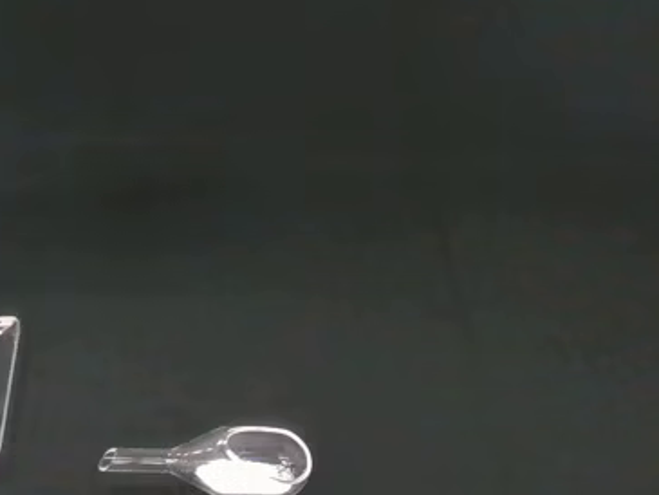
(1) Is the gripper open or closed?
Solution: That can't be told, because no gripper jaws can be clearly made out in the photo.
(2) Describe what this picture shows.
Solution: A clear, scoop-shaped vessel with a narrow tube-like end and something bright white in its wide end lies near the bottom of a plain dark background, with part of another clear object at the left edge.
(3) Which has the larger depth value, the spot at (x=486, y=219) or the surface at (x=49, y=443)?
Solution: the spot at (x=486, y=219)
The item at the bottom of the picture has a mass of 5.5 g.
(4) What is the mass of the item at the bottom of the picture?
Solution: 5.5 g
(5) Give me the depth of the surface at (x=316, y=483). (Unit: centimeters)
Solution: ~57.7cm
